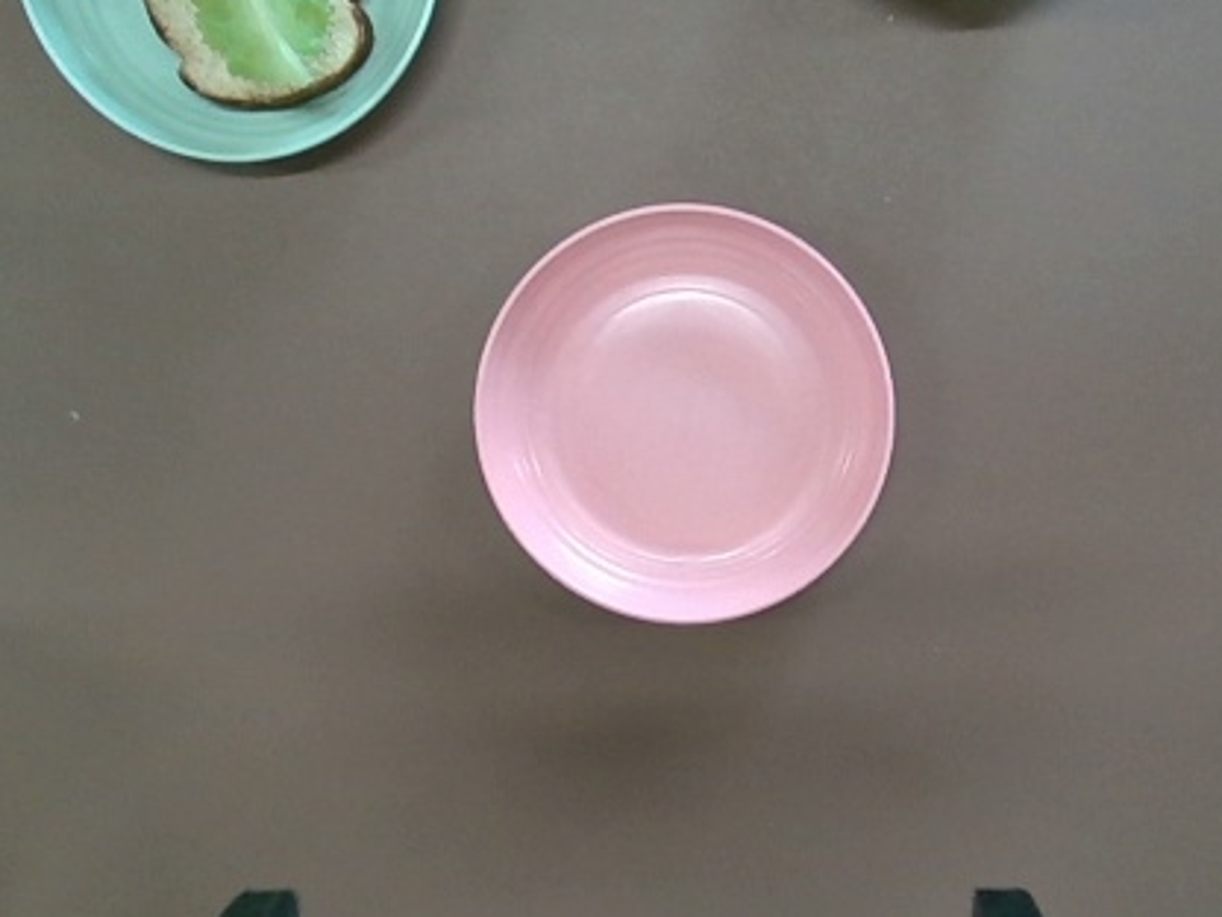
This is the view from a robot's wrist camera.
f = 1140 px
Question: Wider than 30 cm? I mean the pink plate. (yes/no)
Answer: No.

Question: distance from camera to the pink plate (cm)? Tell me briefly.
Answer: About 55.8 cm from the camera.

